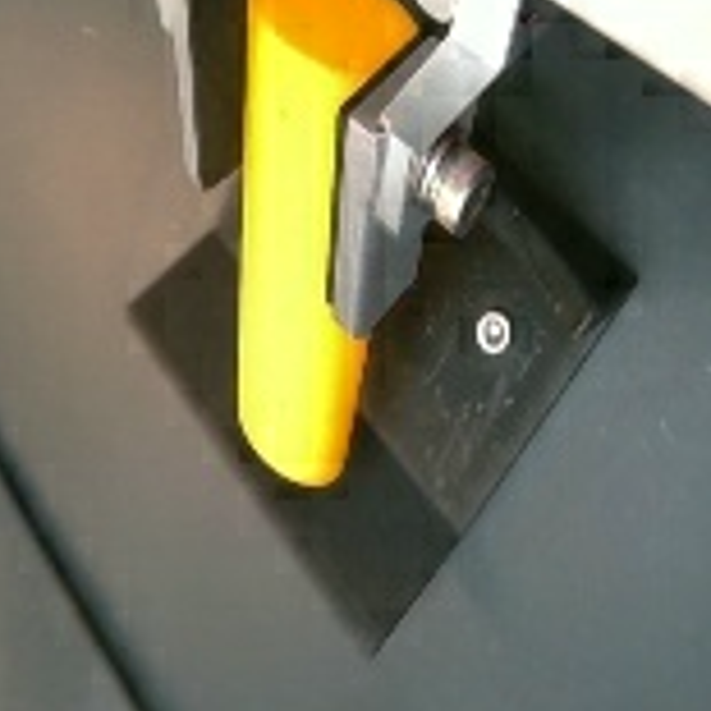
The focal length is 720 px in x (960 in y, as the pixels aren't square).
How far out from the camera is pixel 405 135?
0.347 feet

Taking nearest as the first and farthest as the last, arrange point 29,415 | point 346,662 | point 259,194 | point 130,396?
point 259,194 → point 346,662 → point 130,396 → point 29,415

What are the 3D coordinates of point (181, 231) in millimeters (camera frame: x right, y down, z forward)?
(-68, -36, 275)

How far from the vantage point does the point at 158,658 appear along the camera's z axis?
302mm

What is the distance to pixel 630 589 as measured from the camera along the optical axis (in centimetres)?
21.7

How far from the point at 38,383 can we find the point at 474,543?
8.10 inches

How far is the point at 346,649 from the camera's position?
0.260 metres

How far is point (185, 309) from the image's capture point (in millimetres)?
246

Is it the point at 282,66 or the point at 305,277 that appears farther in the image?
the point at 305,277

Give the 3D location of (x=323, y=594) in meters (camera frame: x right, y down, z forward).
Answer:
(-0.010, 0.055, 0.219)

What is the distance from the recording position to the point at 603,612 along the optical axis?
0.221 metres

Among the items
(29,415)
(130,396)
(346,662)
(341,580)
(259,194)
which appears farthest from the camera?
(29,415)

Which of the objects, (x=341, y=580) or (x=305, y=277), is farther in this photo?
(x=341, y=580)

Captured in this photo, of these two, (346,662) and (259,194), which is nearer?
(259,194)

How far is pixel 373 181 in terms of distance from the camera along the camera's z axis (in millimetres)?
112

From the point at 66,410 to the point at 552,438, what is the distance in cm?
21.0

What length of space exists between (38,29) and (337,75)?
0.226 meters

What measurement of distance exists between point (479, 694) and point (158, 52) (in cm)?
21.0

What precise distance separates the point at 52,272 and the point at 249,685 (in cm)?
16.0

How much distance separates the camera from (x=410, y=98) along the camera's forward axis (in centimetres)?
10.8

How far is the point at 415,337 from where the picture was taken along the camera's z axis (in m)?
0.230

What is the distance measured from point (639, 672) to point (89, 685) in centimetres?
21.5

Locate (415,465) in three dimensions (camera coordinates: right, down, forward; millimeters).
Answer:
(19, 27, 235)
